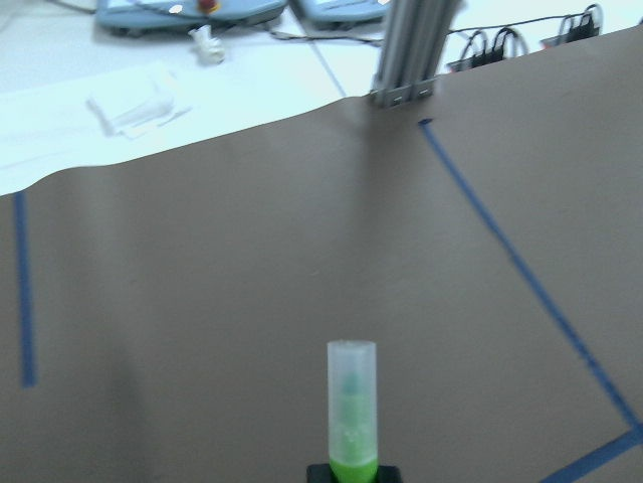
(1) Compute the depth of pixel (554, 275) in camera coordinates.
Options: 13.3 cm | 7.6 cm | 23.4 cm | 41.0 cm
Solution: 41.0 cm
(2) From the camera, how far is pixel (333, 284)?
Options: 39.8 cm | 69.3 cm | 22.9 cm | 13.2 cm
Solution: 39.8 cm
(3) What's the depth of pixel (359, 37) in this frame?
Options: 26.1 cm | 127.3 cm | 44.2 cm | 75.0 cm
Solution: 75.0 cm
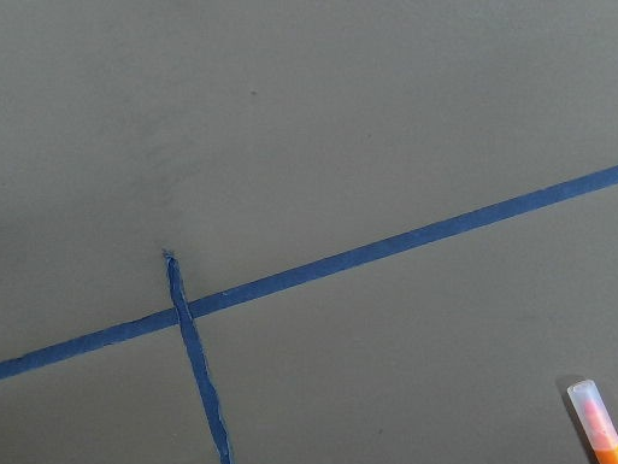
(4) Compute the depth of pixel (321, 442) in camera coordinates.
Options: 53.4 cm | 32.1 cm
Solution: 32.1 cm
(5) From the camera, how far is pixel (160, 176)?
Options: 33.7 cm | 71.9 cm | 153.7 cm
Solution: 33.7 cm
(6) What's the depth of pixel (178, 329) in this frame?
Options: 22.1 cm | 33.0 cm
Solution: 33.0 cm
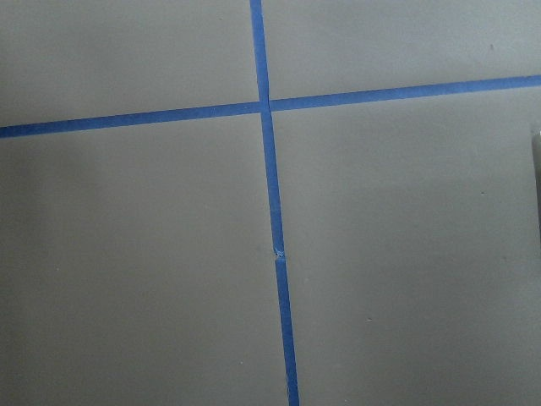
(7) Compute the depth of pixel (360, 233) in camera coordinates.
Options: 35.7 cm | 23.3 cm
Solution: 35.7 cm
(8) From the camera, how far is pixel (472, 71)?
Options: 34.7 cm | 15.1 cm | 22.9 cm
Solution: 34.7 cm
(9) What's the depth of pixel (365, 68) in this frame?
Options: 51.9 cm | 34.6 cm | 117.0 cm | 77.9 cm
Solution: 34.6 cm
